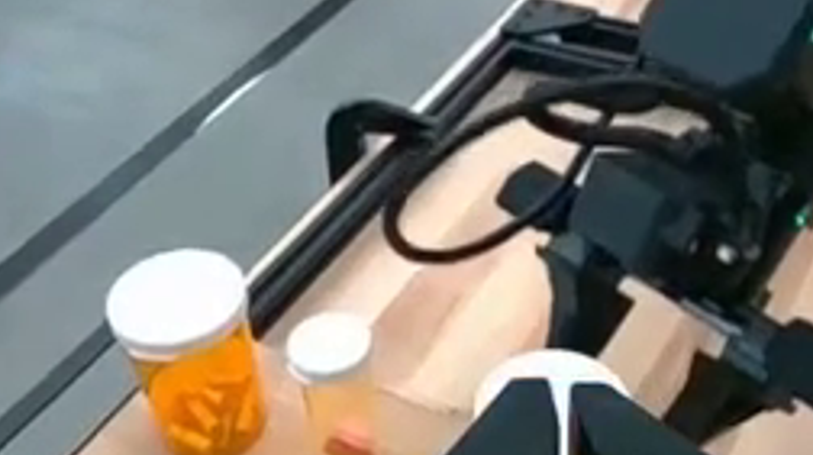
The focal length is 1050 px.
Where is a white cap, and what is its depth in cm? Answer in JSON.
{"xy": [175, 298], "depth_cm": 34.2}
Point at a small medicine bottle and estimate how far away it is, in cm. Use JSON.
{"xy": [333, 340], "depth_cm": 33.9}
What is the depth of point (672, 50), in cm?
37.0
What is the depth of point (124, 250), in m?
2.002
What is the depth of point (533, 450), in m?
0.086
